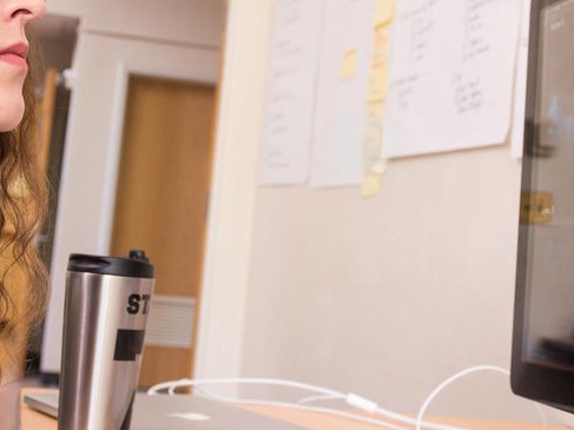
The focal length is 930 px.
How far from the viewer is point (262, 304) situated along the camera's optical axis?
2.95 metres

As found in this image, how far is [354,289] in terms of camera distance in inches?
83.8

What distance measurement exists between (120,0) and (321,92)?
3161 mm

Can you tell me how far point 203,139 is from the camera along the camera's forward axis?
18.6ft

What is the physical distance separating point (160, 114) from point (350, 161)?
3.61 metres

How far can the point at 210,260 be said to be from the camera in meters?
3.20

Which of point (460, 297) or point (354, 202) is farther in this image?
point (354, 202)

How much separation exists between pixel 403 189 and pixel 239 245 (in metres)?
1.37

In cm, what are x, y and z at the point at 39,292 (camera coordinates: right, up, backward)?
(-31, -10, -119)

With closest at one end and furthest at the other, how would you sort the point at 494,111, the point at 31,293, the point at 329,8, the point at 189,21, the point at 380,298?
the point at 31,293 → the point at 494,111 → the point at 380,298 → the point at 329,8 → the point at 189,21

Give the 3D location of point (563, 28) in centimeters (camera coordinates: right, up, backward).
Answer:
(26, 17, -83)

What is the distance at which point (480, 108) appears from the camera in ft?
5.15

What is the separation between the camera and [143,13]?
5383 millimetres

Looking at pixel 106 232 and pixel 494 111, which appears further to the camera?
pixel 106 232

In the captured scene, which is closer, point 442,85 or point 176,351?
point 442,85

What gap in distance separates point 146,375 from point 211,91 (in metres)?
1.76

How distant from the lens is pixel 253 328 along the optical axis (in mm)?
3023

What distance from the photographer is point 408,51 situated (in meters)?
1.94

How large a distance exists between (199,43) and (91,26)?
0.61 m

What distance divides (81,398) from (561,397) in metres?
0.47

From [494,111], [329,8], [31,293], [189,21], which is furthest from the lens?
[189,21]

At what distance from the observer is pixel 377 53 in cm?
212

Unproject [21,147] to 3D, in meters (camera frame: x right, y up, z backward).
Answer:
(-0.32, 0.08, -1.15)
